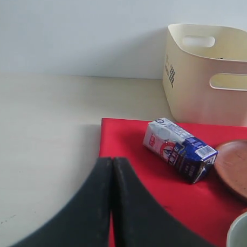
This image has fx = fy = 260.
<question>I'm wondering whether the small carton seen at column 179, row 150 is less wide than 10 centimeters. Write 1 for yes and 0 for no.</question>
<answer>1</answer>
<question>Estimate the actual length of the small carton seen at column 179, row 150. (in centimetres)</question>
<answer>10.6 centimeters</answer>
<question>Is the small carton seen at column 179, row 150 or the tabletop seen at column 11, row 150 the nearer one?</question>
<answer>The small carton</answer>
